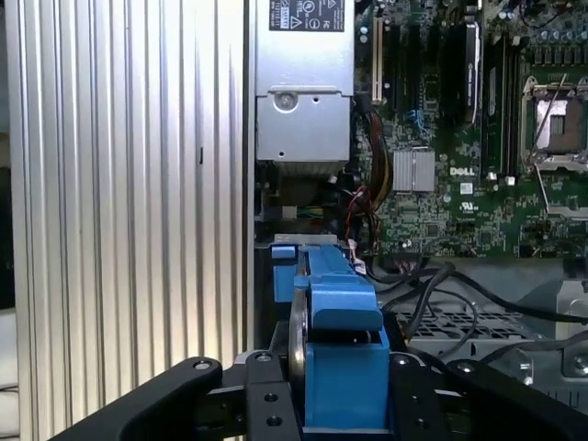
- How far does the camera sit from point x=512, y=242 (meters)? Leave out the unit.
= 0.396
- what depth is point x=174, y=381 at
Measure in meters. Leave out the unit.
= 0.102
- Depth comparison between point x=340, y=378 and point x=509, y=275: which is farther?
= point x=509, y=275
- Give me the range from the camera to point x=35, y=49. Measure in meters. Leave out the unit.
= 0.399
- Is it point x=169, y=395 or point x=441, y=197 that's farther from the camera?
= point x=441, y=197
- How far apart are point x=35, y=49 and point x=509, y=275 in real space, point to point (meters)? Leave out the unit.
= 0.588
